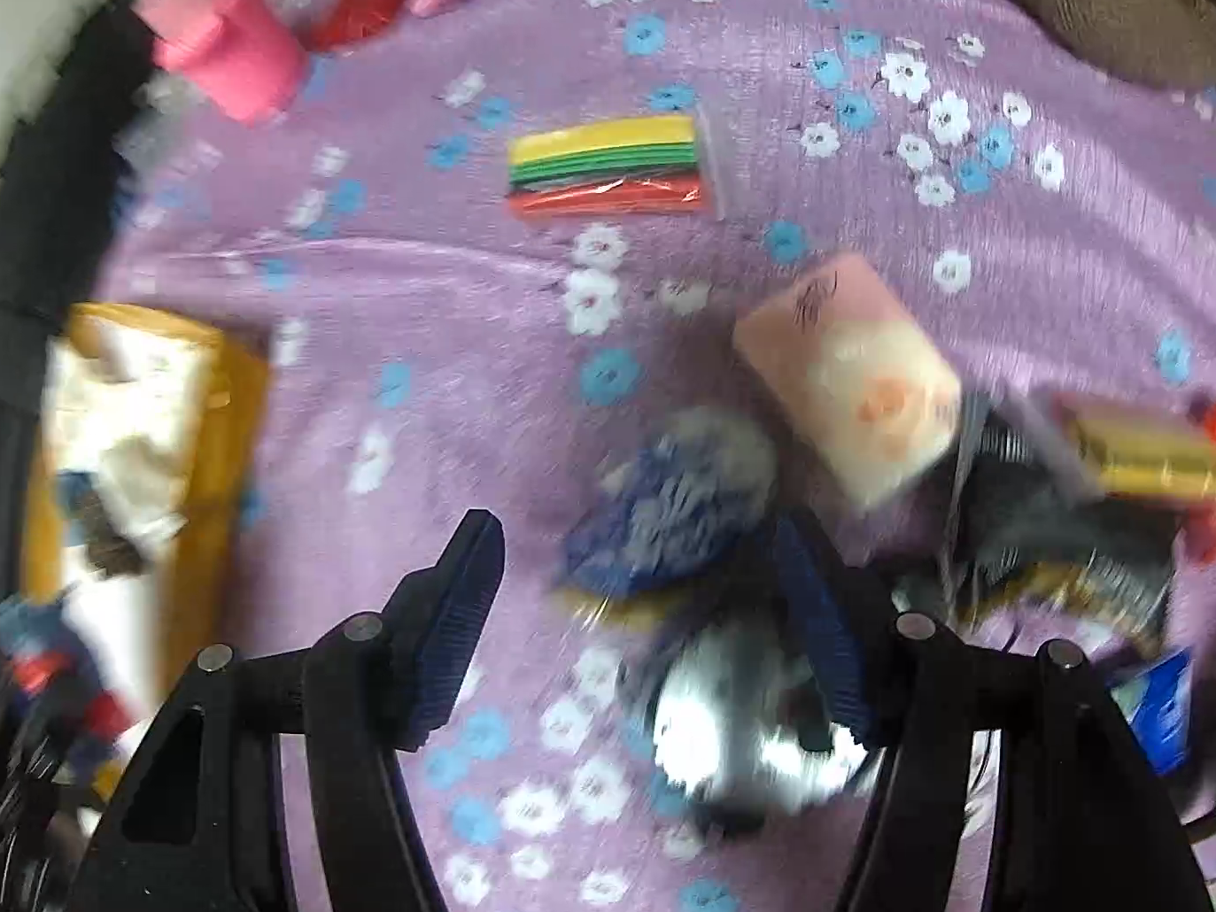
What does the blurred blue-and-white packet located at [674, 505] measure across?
4.5 centimetres, roughly.
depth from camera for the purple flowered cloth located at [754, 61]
Roughly 22.9 centimetres.
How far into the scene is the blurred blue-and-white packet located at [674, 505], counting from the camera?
Depth: 16.8 centimetres.
